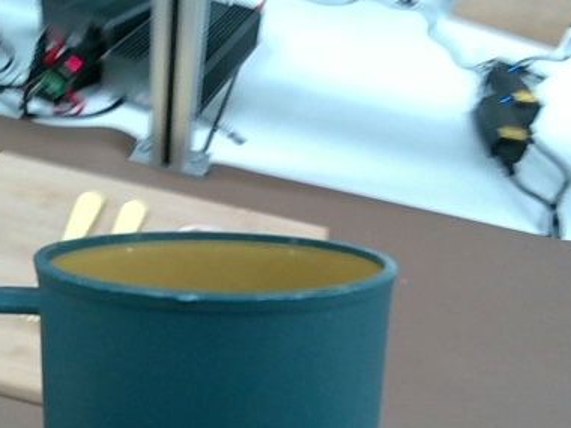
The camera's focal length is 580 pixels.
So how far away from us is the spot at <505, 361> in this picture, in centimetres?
50.0

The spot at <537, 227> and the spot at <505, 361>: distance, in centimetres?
21.3

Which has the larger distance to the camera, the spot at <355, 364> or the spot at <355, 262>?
spot at <355, 262>

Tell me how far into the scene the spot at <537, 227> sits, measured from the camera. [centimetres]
65.9

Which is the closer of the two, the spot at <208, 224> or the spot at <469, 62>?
spot at <208, 224>

